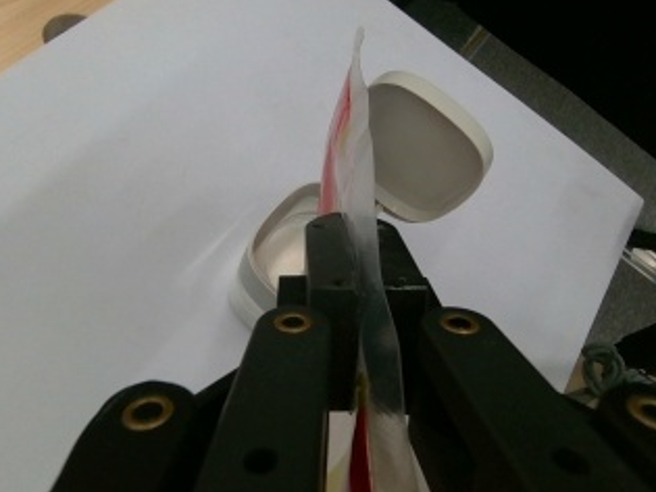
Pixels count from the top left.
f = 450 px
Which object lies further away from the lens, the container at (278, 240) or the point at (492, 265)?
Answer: Farther: the point at (492, 265)
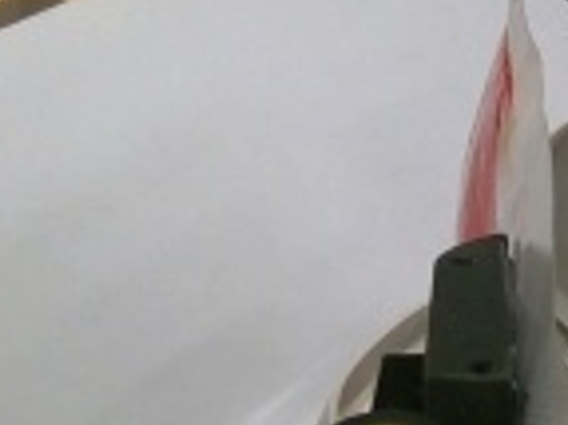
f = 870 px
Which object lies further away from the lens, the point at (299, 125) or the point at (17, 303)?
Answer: Farther: the point at (299, 125)
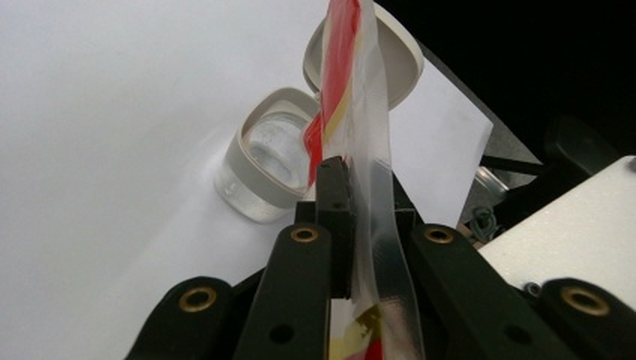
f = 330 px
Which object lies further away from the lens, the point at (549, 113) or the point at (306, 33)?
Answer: Farther: the point at (549, 113)
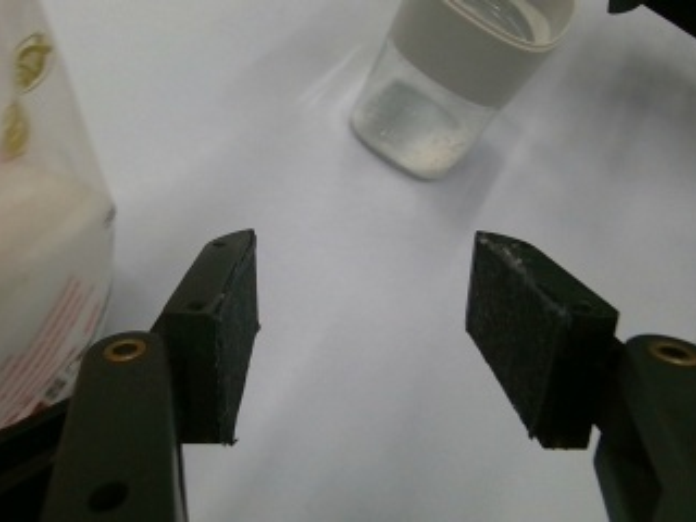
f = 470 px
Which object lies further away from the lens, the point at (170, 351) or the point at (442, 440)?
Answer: Farther: the point at (442, 440)
